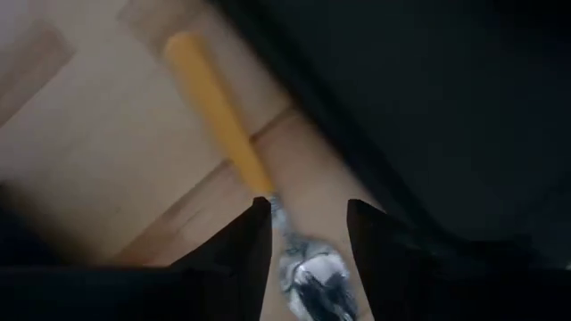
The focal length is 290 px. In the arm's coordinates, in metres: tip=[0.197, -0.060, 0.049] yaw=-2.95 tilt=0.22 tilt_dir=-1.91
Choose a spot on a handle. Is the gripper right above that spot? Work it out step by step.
Handle: at (202, 86)
Spot straight below the gripper: (291, 176)
Offset right in the picture: about -0.050 m
Offset up in the picture: about 0.053 m
Picture right, in the arm's axes = (cos(yaw), sin(yaw)) = (cos(-2.95), sin(-2.95)) = (-0.982, -0.190)
Picture up, in the arm's axes = (-sin(yaw), cos(yaw)) = (0.190, -0.982)
Move = offset right * picture right + offset up * picture up = -0.050 * (-0.982, -0.190) + 0.053 * (0.190, -0.982) = (0.059, -0.043) m
New position = tip + move = (0.197, -0.060) + (0.059, -0.043) = (0.256, -0.103) m
Distance to move = sqrt(0.059^2 + (-0.043)^2) = 0.073 m
Lined up (within 0.02 m)? 0.073 >= 0.02, so no
